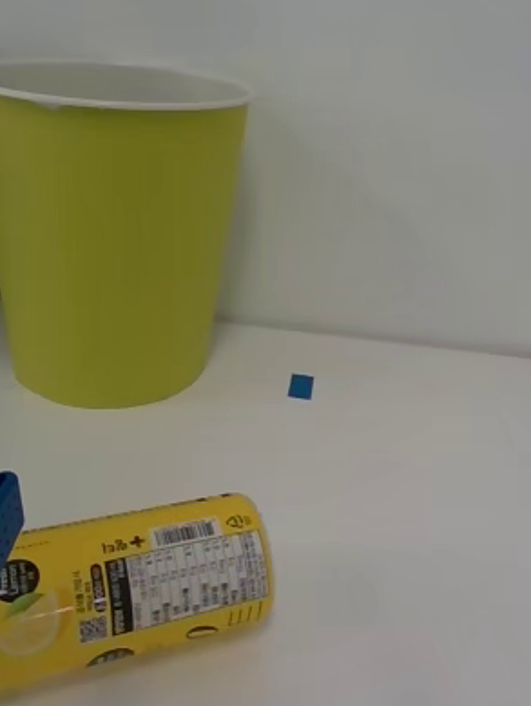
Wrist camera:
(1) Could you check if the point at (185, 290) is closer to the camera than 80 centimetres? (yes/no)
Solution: yes
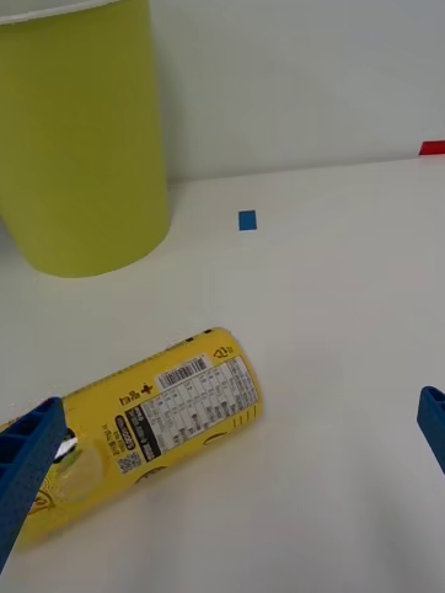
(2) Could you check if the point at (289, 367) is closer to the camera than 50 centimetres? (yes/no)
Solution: yes
